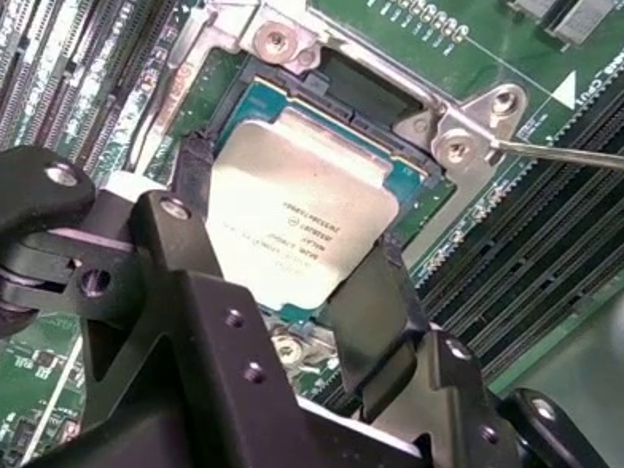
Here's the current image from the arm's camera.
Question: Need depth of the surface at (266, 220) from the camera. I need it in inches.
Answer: 5.7 in

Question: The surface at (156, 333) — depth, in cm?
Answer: 8.7 cm

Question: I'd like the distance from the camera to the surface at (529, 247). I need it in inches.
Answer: 6.5 in

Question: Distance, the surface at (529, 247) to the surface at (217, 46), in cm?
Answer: 9.1 cm

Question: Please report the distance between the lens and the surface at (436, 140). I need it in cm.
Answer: 14.3 cm

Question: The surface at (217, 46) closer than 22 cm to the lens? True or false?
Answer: true

